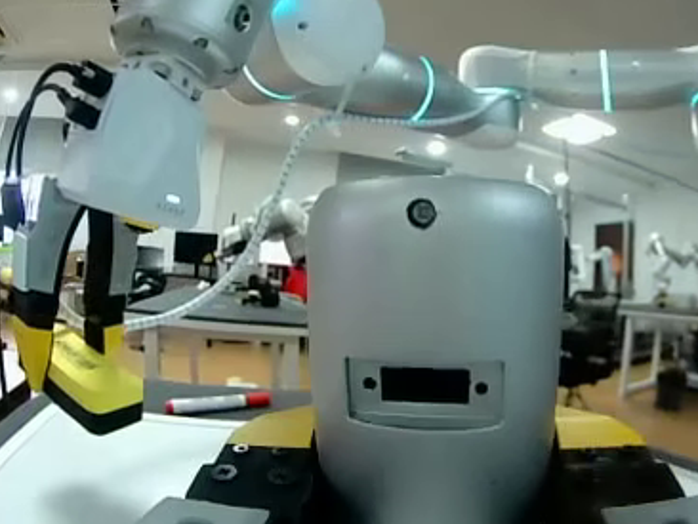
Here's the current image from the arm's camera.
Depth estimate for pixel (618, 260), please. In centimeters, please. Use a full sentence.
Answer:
Seen from the camera, pixel (618, 260) lies at a depth of 434.1 cm.
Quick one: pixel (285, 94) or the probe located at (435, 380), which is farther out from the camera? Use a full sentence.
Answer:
Measured from the camera, the farther of the probe located at (435, 380) and pixel (285, 94) is pixel (285, 94).
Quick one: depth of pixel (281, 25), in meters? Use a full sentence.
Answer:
Pixel (281, 25) lies at roughly 0.260 m from the camera.
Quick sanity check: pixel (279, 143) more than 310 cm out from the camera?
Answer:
Yep
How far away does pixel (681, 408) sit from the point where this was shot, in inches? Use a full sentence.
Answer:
Pixel (681, 408) appears at a camera distance of 80.8 in.
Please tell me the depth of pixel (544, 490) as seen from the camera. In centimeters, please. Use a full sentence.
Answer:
The camera sees pixel (544, 490) at a depth of 7.1 cm.
